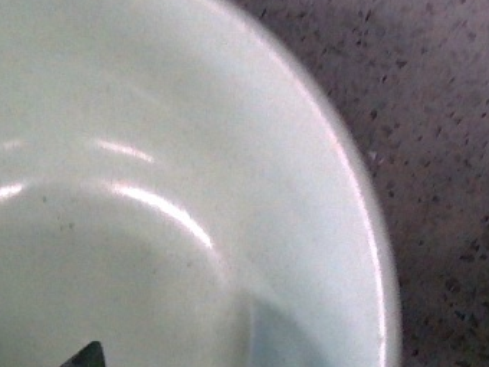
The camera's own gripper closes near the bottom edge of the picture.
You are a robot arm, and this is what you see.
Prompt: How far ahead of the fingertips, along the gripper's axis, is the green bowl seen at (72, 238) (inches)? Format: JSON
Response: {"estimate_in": 1.6}

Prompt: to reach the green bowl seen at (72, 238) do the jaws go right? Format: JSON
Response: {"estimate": false}

